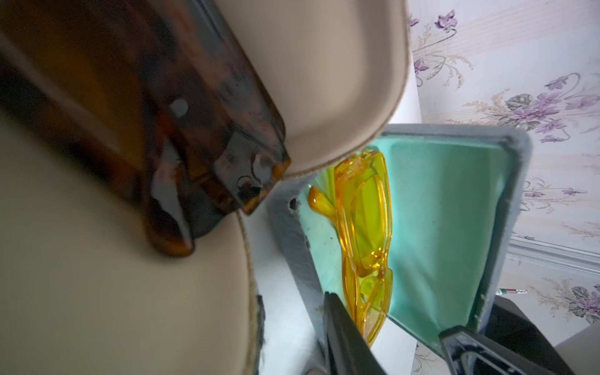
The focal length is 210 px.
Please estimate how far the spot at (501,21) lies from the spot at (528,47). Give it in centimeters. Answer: Looks like 4.4 cm.
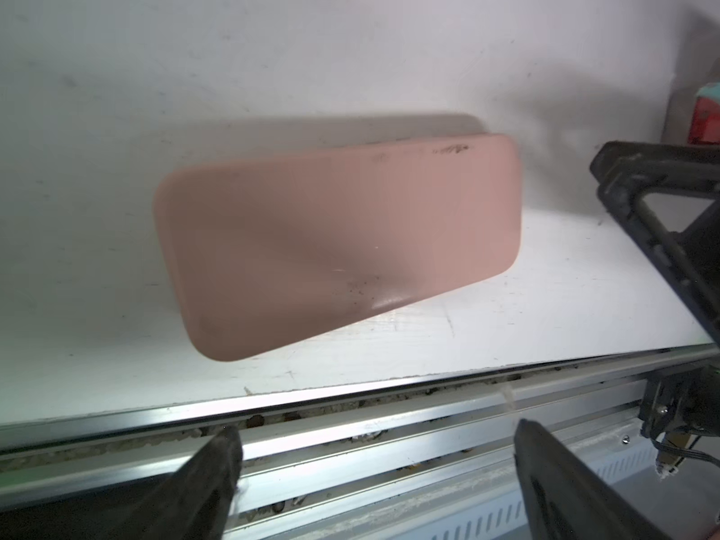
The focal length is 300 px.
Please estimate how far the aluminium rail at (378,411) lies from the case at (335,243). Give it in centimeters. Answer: Looks like 11.4 cm.
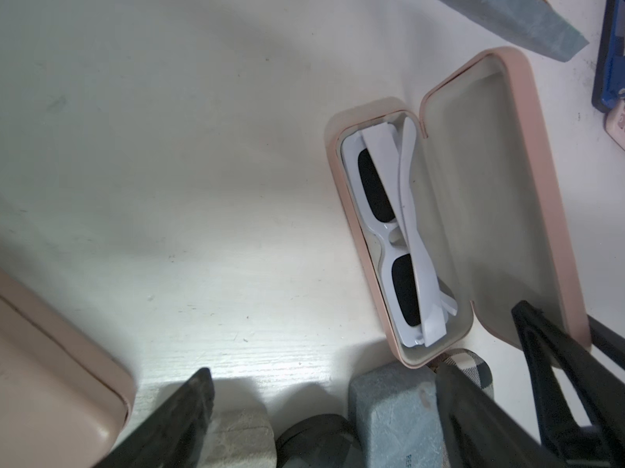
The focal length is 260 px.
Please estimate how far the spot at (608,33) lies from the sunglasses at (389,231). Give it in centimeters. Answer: Looks like 38.6 cm.
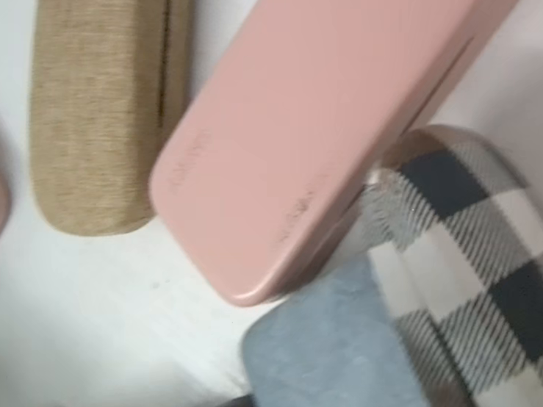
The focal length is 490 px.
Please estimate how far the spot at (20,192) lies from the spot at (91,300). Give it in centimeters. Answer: Looks like 7.3 cm.
